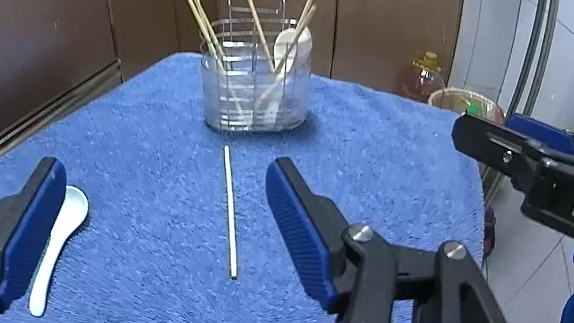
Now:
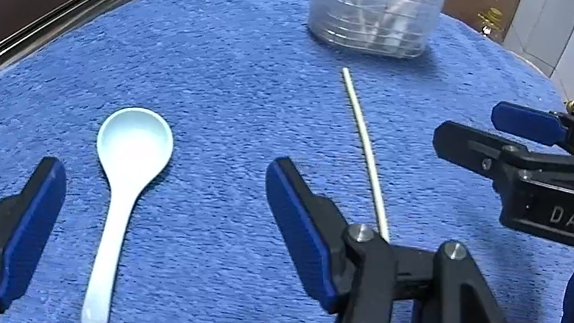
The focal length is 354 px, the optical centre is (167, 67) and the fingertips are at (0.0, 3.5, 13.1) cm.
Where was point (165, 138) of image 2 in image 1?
[84, 205]
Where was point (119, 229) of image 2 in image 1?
[52, 258]
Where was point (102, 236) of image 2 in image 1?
[41, 265]
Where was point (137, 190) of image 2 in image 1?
[66, 235]
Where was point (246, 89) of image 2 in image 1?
[147, 169]
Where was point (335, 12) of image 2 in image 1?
[216, 106]
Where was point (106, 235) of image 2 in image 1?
[43, 263]
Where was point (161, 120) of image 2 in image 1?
[82, 194]
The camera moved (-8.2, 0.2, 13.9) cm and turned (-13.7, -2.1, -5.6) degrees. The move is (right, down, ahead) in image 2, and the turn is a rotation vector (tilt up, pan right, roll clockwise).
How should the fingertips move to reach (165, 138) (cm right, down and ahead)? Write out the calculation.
Match in image 1: (84, 205)
Lens distortion: too large to triangulate
Estimated depth ≈ 23.0 cm
Right of the camera = (x - centre x) × depth / focal length = (165 - 167) × 23.0 / 354 = -0.1 cm
Down from the camera = (y - centre y) × depth / focal length = (138 - 67) × 23.0 / 354 = 4.6 cm
From the fingertips = (right, down, depth) - fingertips = (-0.1, 4.6, 23.0) - (0.0, 3.5, 13.1) = (-0.1, 1.1, 9.9) cm
Is that point where the fingertips would close? no
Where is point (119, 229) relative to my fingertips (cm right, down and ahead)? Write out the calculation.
Match in image 1: (52, 258)
Lens distortion: too large to triangulate
Estimated depth ≈ 18.6 cm
Right of the camera ≈ -2.8 cm
Down from the camera ≈ 9.3 cm
From the fingertips = (right, down, depth) - fingertips = (-2.8, 9.3, 18.6) - (0.0, 3.5, 13.1) = (-2.8, 5.8, 5.5) cm
Is that point where the fingertips would close? no
